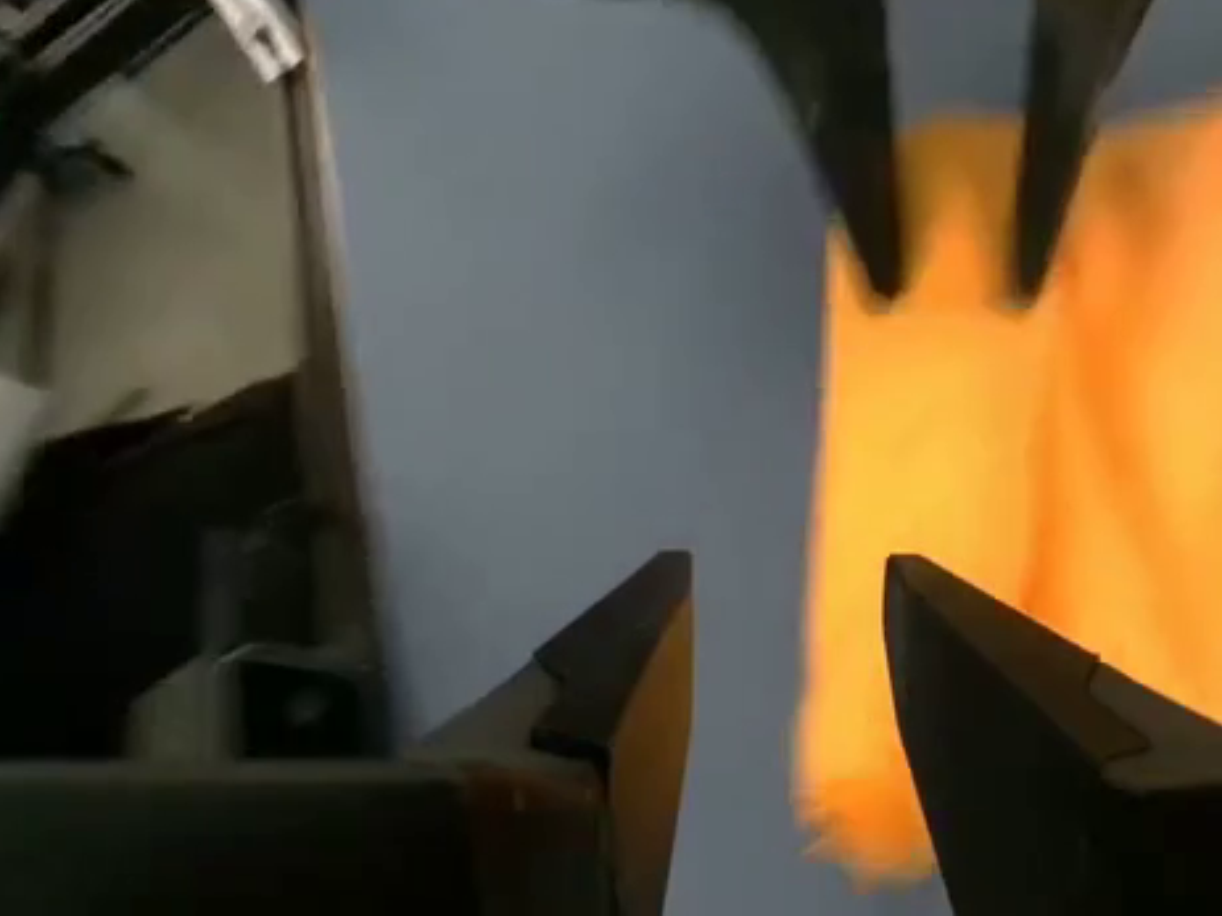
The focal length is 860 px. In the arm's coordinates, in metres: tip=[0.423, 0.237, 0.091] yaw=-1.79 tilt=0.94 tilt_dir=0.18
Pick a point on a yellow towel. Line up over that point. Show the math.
Yellow towel: pixel (1212, 458)
Spot straight below the gripper: (946, 704)
Offset right in the image ≈ 0.058 m
Offset up in the image ≈ 0.042 m
Image right, in the arm's axes = (cos(yaw), sin(yaw)) = (cos(-1.79), sin(-1.79)) = (-0.217, -0.976)
Image up, in the arm's axes = (-sin(yaw), cos(yaw)) = (0.976, -0.217)
Move = offset right × image right + offset up × image up = 0.058 × (-0.217, -0.976) + 0.042 × (0.976, -0.217) = (0.028, -0.066) m
Target = tip + move = (0.423, 0.237) + (0.028, -0.066) = (0.451, 0.171) m
Distance to move = √(0.028² + (-0.066)²) = 0.072 m
Lined up before the move (within 0.02 m)? 0.072 ≥ 0.02, so no
